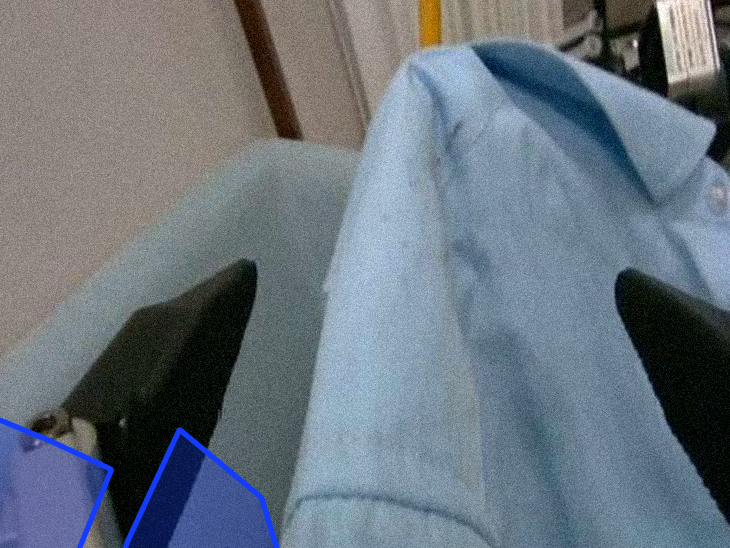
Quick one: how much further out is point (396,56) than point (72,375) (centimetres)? around 66.4cm
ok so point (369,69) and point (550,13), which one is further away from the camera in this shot point (369,69)
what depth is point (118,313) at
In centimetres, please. around 57.4cm
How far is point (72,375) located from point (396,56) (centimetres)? around 91.7cm
